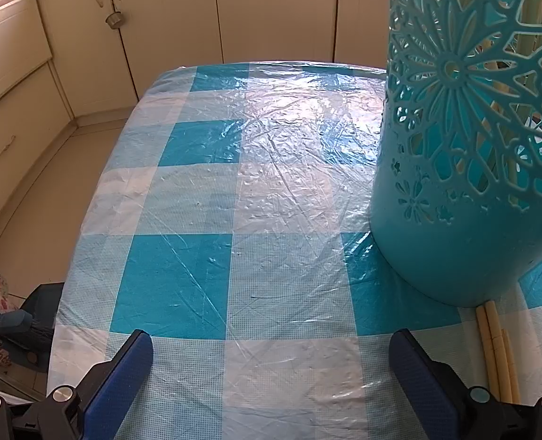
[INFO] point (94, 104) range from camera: 1016 millimetres
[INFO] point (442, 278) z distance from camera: 109 millimetres
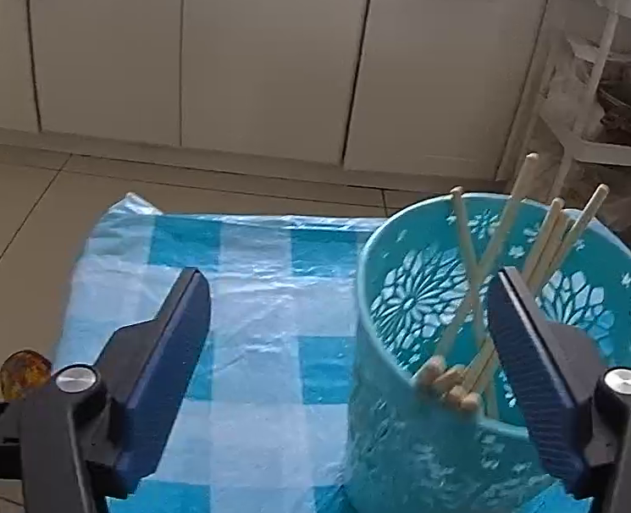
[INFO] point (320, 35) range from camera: 961 millimetres
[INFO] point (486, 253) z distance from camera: 238 millimetres
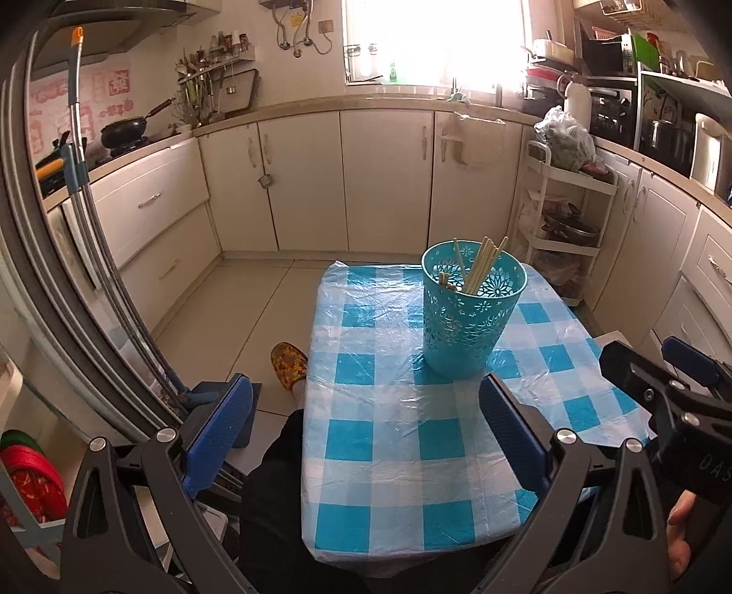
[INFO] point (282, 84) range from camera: 1266 millimetres
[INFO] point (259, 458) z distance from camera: 665 millimetres
